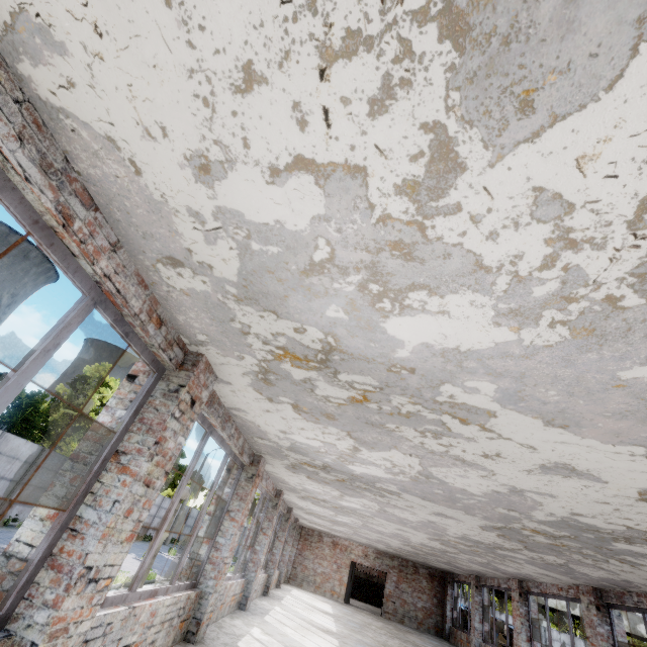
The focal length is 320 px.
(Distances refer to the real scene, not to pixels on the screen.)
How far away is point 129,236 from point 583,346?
321 cm

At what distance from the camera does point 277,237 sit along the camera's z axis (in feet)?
6.63

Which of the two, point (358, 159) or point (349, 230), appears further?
point (349, 230)

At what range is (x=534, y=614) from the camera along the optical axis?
12516mm

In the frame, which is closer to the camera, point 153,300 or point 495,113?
point 495,113

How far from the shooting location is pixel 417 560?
63.8 ft

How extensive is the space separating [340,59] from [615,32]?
0.87 m

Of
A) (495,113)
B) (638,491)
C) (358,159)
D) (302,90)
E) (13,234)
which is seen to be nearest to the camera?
(495,113)

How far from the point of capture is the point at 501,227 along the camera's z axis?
1.58m

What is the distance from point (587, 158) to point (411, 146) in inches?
26.6

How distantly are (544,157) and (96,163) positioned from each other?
7.74ft

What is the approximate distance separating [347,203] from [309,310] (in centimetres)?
102

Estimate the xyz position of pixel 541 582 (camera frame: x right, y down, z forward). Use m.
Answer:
(8.08, 9.61, 11.99)

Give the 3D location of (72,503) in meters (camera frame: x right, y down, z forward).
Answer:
(-2.13, 1.53, 2.74)

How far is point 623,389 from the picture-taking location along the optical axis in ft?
7.48

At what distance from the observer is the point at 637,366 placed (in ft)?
6.79

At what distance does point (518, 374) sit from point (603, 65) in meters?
1.96

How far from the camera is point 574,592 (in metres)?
10.3

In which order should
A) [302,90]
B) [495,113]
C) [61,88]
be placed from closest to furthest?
[495,113] → [302,90] → [61,88]

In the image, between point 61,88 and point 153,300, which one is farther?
point 153,300

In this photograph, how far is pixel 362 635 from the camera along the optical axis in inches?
456

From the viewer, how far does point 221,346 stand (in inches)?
136

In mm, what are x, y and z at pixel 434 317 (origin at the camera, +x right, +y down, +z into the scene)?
(759, -38, 2219)
